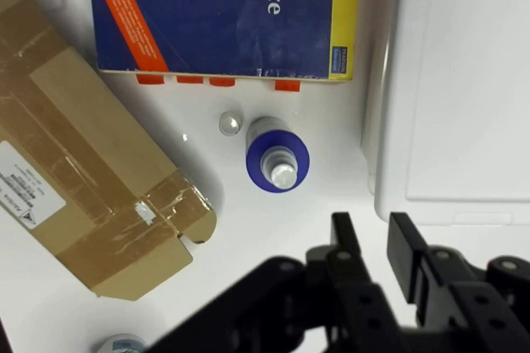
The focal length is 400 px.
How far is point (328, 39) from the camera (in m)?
0.381
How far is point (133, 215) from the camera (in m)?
0.384
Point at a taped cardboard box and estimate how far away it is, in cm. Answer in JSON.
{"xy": [49, 143], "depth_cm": 35.4}
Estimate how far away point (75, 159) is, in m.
0.361
